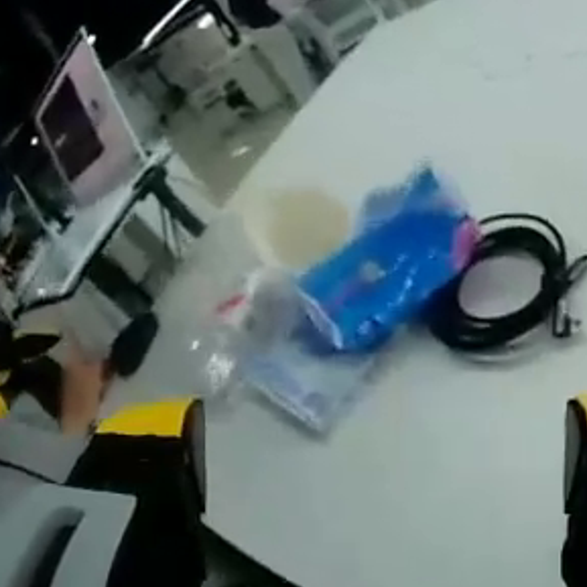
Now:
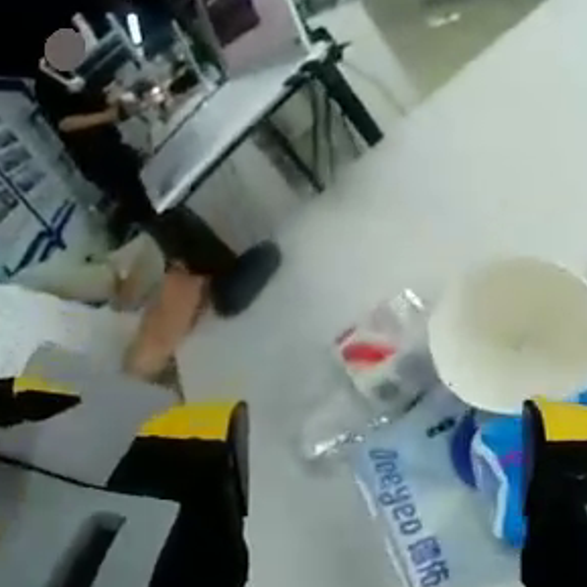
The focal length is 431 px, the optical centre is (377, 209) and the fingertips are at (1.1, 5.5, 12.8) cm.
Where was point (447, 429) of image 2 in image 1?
[299, 334]
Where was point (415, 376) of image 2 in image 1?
[267, 312]
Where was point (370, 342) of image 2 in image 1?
[231, 296]
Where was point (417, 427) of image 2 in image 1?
[279, 342]
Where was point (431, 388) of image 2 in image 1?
[280, 318]
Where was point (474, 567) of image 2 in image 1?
[345, 389]
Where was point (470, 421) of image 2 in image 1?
[306, 312]
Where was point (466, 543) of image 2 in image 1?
[336, 383]
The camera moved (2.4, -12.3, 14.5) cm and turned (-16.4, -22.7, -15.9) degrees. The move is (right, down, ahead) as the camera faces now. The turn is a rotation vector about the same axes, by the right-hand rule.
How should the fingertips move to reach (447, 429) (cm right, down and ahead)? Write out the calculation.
Same point in image 1: (299, 334)
Lens distortion: too large to triangulate
Depth by eye ≈ 21.8 cm
Right of the camera ≈ 4.0 cm
Down from the camera ≈ 12.4 cm
Offset = (right, down, depth) - fingertips = (4.0, 12.4, 21.8) - (1.1, 5.5, 12.8) = (2.9, 6.9, 9.0) cm
Is that point where the fingertips would close? no
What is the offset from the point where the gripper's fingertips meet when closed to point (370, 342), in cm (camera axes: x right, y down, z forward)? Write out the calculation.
Same point in image 1: (231, 296)
Lens distortion: small
Corrected for the turn = (231, 296) rotated by (16.4, 22.7, 15.9) degrees = (406, 152)
Disparity in y = 152 - 342 = -190 px
Pixels from centre = 152 - 209 = -57 px
Depth = (focal length · move down - pixels from centre · move ahead) / disparity = (431 · (-12.3) - (-57) · 14.5) / (-190) = (-5301.3 - (-826.5)) / (-190) = -4474.8 / (-190) = 23.6 cm
Right of the camera ≈ -0.4 cm
Down from the camera ≈ 7.5 cm
Offset = (right, down, depth) - fingertips = (-0.4, 7.5, 23.6) - (1.1, 5.5, 12.8) = (-1.5, 2.0, 10.8) cm
Is that point where the fingertips would close? no
